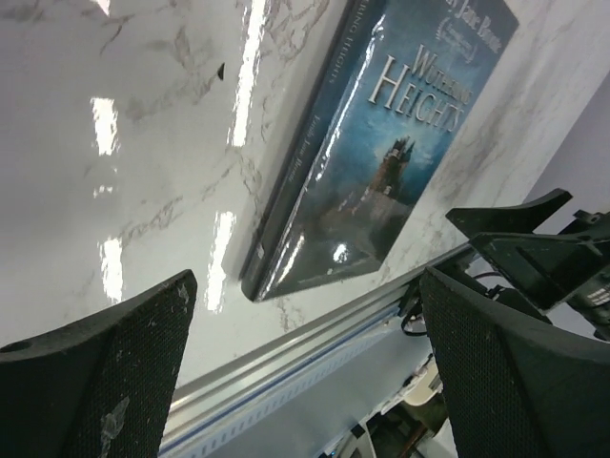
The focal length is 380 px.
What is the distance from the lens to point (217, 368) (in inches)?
11.53

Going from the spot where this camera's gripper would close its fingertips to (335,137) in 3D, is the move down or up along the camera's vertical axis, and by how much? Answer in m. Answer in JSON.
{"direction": "up", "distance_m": 0.066}

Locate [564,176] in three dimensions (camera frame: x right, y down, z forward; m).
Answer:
(0.466, -0.098, 0.680)

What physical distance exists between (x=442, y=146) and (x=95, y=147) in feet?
0.765

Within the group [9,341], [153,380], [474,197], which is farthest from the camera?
[474,197]

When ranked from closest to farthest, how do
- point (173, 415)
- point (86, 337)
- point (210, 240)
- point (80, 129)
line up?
point (86, 337)
point (80, 129)
point (210, 240)
point (173, 415)

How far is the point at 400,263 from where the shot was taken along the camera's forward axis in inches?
17.30

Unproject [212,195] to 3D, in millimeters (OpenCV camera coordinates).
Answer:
(-50, -18, 188)

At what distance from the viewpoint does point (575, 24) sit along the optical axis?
14.98 inches

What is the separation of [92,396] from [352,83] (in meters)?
0.161

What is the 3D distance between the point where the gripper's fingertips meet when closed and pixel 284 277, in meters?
0.091

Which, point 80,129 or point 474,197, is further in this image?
point 474,197

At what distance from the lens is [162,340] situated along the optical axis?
4.59 inches

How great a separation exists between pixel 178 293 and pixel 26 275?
2.78 inches

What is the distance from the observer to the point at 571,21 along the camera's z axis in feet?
1.207

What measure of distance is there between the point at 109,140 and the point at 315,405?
0.498 meters

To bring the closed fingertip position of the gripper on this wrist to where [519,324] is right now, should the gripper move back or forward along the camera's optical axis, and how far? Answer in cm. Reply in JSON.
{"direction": "back", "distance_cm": 5.8}

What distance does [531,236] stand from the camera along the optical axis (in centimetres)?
29.3

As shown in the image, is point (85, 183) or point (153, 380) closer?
point (153, 380)

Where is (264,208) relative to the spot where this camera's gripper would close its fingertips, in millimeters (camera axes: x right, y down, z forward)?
(-26, -32, 72)

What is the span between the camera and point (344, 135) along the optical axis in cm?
19.7

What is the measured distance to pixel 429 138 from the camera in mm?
261

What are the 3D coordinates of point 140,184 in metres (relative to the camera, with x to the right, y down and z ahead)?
(-0.073, -0.020, 0.159)

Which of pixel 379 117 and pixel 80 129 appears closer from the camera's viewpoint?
pixel 80 129

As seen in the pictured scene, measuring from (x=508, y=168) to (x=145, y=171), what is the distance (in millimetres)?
500

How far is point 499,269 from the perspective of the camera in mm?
304

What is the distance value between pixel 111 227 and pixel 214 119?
0.213ft
